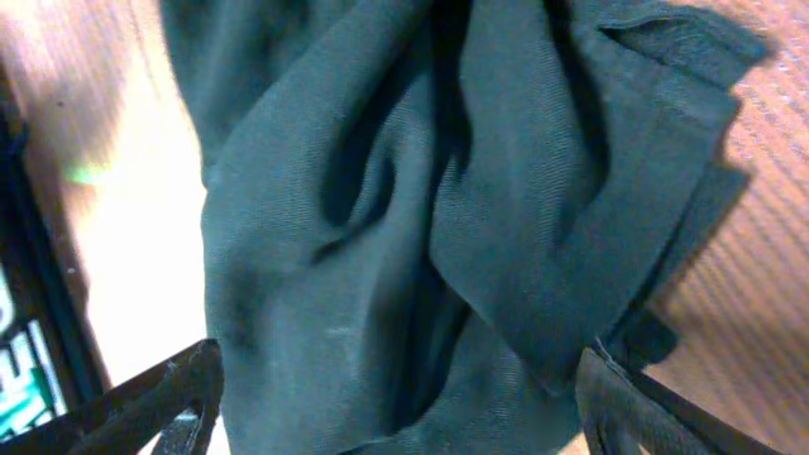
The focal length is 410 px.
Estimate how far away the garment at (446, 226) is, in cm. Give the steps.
True span ≈ 15.2 cm
Edge pixels: (202, 226), (708, 226)
Apparent span = 708 - 202 = 506 px
Depth = focal length × true span / apparent span = 410 × 15.2 / 506 = 12.3 cm
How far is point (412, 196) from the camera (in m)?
0.127
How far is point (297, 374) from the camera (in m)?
0.144
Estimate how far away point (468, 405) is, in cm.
13.8
